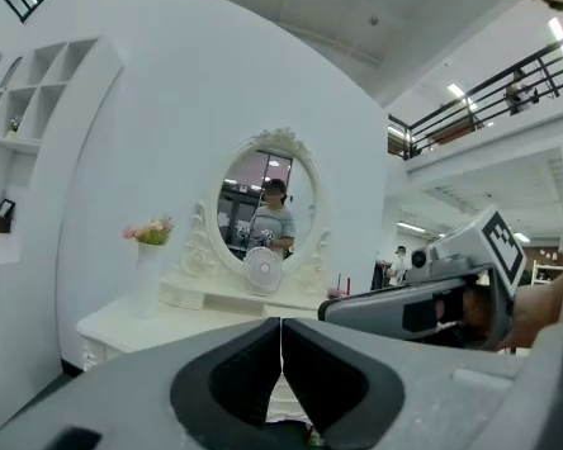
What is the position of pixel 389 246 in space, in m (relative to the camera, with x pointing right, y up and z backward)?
(2.650, -0.527, -4.309)

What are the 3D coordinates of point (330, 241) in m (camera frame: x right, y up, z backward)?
(0.242, -0.082, -0.929)

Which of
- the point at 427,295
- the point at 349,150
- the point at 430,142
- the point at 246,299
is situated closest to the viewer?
the point at 427,295

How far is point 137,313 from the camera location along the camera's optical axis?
1.564ft

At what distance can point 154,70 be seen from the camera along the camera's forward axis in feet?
2.585

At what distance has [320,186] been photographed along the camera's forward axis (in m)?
0.929

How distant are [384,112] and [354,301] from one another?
4.768 ft

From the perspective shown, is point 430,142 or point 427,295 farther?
point 430,142

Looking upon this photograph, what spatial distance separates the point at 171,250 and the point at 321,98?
3.648 ft

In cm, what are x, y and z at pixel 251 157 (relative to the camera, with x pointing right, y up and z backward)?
(-14.2, 32.2, -88.1)

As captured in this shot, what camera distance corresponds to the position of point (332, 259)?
3.050 ft

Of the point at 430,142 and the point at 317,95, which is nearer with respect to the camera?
the point at 317,95

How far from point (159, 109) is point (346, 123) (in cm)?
101.9

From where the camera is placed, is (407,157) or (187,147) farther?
(407,157)

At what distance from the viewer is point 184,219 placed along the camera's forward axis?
781mm

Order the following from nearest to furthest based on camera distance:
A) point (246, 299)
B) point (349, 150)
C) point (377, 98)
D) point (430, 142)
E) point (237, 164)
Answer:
point (246, 299) < point (237, 164) < point (349, 150) < point (430, 142) < point (377, 98)

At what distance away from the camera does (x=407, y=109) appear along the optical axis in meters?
3.782

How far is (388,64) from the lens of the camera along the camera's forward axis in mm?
3357

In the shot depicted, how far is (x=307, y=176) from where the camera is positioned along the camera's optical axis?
0.949 m

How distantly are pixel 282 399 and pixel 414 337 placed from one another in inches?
21.41

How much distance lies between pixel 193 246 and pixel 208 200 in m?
0.209

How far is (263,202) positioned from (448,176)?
2.912m

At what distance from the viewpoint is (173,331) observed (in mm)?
479
